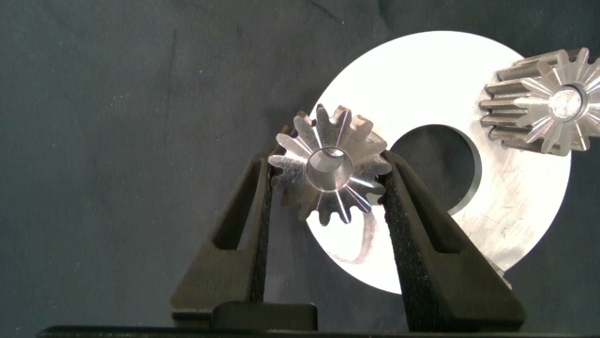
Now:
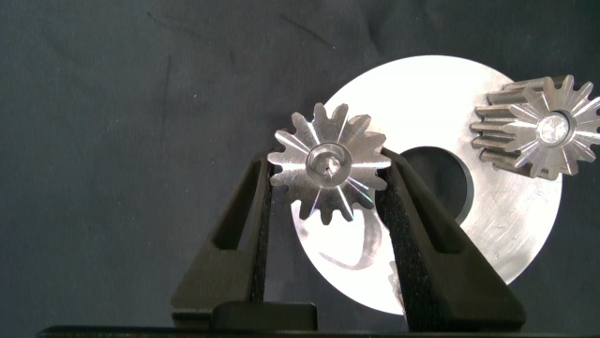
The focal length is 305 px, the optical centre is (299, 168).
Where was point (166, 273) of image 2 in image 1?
[170, 252]
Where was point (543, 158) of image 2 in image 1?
[555, 133]
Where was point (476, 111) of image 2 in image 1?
[486, 88]
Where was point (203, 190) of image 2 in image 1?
[209, 168]
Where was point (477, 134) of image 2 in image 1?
[487, 112]
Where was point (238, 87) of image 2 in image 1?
[245, 63]
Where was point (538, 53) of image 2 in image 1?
[550, 30]
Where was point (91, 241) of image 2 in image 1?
[94, 220]
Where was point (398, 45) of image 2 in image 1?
[408, 21]
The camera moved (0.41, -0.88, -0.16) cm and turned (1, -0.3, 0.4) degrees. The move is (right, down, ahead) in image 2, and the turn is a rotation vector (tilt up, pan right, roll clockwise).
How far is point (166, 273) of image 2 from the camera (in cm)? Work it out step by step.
Same point in image 1: (170, 252)
Lens distortion: small
Without the rotation = (170, 252) rotated by (-1, 0.3, -0.4) degrees = (172, 258)
Disparity in y = 258 − 273 = -15 px
Pixels from centre = 258 − 168 = 90 px
Depth = (focal length × move down − pixels from centre × move ahead) / disparity = (305 × (-0.88) − 90 × (-0.16)) / (-15) = (-268.4 − (-14.4)) / (-15) = -254 / (-15) = 16.9 cm
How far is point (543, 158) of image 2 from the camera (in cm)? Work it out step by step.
Same point in image 1: (555, 133)
Lens distortion: small
Without the rotation = (555, 133) rotated by (-1, 0.3, -0.4) degrees = (557, 136)
Disparity in y = 136 − 158 = -22 px
Pixels from centre = 136 − 168 = -32 px
Depth = (focal length × move down − pixels from centre × move ahead) / disparity = (305 × (-0.88) − (-32) × (-0.16)) / (-22) = (-268.4 − 5.12) / (-22) = -273.52 / (-22) = 12.4 cm
